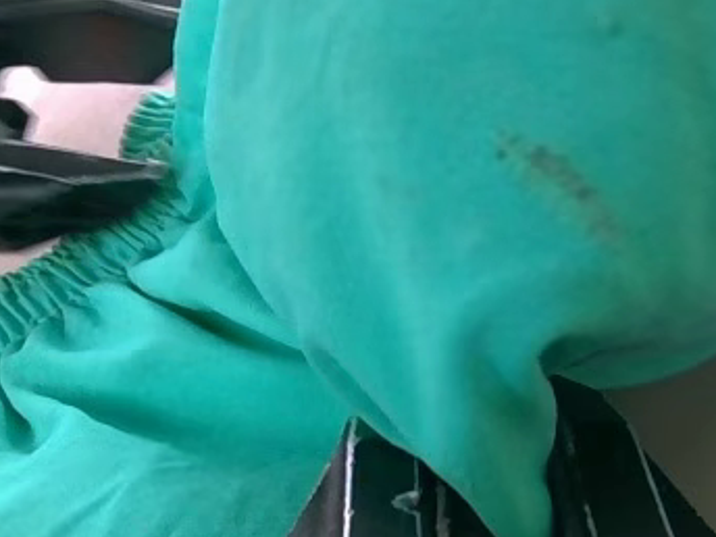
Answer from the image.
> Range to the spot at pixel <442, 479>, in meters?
0.065 m
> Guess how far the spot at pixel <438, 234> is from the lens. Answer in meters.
0.065 m
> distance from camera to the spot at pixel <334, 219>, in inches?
2.8 in
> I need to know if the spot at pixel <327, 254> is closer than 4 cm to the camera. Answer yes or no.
no
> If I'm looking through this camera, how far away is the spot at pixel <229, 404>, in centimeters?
11.2 cm
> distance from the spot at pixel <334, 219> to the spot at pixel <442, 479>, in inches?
0.9 in
